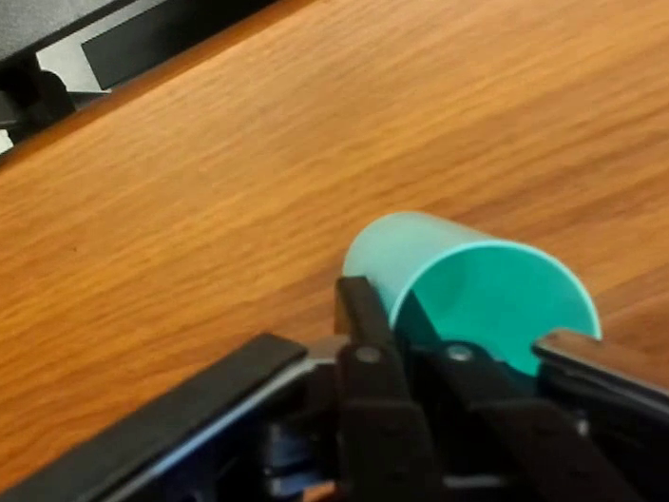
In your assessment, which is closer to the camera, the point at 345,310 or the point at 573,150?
the point at 345,310

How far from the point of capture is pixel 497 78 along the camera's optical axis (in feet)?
0.847

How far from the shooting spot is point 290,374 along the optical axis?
0.390 feet

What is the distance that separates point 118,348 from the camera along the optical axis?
28.3 centimetres

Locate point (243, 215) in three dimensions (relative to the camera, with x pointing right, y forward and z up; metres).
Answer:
(-0.036, 0.270, 0.014)

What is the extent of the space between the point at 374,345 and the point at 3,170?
19.8cm

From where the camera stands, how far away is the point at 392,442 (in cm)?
9.7

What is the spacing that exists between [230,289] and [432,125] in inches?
3.95

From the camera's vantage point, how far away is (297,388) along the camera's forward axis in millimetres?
119

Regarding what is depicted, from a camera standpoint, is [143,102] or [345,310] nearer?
[345,310]

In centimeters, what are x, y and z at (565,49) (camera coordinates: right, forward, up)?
(8.1, 25.6, 7.1)

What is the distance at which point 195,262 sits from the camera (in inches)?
10.80

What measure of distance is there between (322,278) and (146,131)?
8.9cm

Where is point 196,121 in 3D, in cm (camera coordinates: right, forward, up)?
(-5.3, 26.1, 4.9)

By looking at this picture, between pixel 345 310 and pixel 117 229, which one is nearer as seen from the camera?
pixel 345 310

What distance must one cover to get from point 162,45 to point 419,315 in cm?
80.6

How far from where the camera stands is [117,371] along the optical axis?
28.5cm

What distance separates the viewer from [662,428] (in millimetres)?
114

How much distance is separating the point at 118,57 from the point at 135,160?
2.223ft

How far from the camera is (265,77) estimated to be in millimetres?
258

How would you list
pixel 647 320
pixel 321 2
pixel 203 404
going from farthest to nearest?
pixel 647 320 > pixel 321 2 > pixel 203 404

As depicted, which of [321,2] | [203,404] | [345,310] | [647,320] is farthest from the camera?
[647,320]

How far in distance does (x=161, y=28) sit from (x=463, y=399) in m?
0.844
